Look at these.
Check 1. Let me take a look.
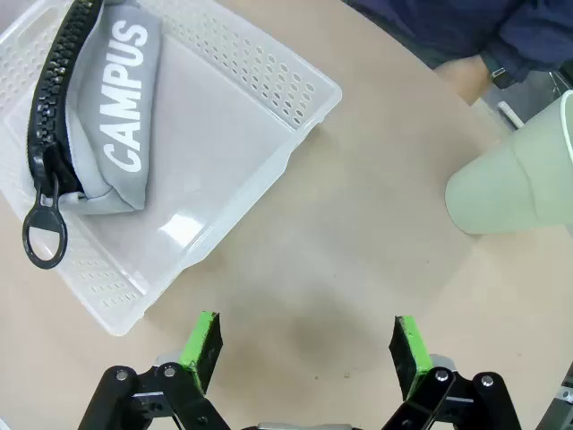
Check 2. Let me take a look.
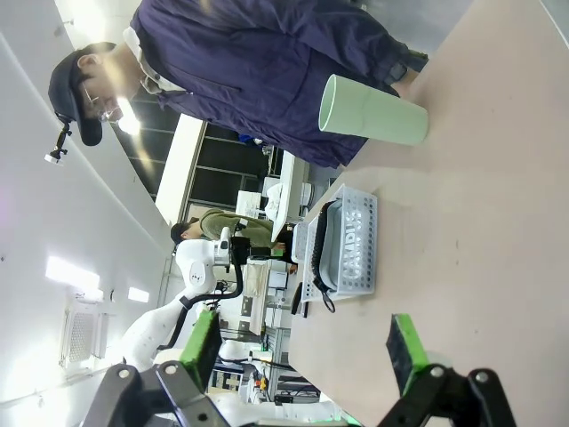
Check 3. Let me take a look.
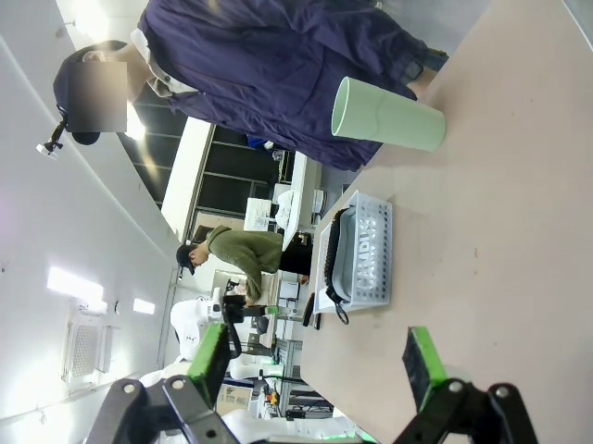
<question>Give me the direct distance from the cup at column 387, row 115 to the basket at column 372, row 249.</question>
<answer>234 mm</answer>
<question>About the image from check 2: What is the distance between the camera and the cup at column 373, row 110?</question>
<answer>408 mm</answer>
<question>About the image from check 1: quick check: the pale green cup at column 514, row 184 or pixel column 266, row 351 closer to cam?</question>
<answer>The pale green cup at column 514, row 184</answer>
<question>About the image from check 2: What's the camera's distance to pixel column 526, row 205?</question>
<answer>247 mm</answer>
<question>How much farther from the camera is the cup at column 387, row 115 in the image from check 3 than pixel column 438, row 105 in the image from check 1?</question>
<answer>142 mm</answer>
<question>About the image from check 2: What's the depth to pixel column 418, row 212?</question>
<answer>468 mm</answer>
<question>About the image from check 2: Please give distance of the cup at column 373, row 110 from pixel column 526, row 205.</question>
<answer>237 mm</answer>
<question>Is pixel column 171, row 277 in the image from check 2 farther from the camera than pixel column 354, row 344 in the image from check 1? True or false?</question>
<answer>True</answer>
